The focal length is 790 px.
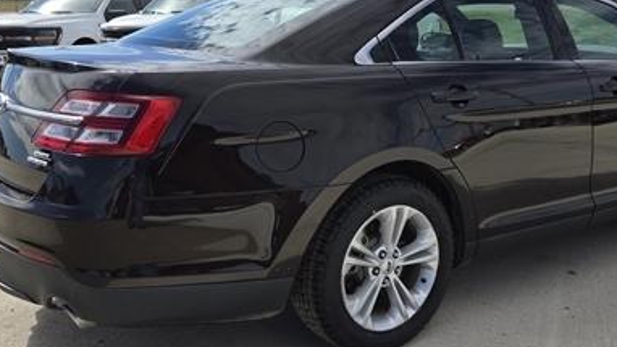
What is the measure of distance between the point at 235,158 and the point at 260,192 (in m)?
0.16

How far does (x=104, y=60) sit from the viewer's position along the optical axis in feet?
9.94

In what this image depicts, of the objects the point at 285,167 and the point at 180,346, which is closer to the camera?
the point at 285,167

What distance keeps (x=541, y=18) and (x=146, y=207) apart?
2.28 meters

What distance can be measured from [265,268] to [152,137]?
640mm

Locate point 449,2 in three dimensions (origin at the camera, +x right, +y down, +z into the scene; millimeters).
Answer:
(651, -789, 3577)

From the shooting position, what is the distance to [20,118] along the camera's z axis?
3.05 metres

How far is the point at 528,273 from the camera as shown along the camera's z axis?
4.21 meters

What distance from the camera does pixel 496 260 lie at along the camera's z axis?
14.6 ft

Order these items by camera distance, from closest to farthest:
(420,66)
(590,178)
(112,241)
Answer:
(112,241)
(420,66)
(590,178)

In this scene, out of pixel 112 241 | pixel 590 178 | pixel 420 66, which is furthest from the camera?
pixel 590 178

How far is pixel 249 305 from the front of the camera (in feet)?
9.75

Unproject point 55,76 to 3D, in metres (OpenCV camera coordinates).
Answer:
(-0.92, -0.36, 2.95)

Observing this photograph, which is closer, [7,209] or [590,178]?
[7,209]

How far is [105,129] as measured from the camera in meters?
2.74

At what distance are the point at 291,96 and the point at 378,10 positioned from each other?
0.70 metres

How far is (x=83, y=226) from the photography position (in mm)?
2726

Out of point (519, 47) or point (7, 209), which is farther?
point (519, 47)

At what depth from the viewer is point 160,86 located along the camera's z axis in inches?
109

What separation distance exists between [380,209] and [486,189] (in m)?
0.63

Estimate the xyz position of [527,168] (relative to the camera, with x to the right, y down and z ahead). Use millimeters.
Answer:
(1031, -22, 3666)

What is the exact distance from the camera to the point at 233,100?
2823mm

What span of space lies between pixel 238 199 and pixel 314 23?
89cm
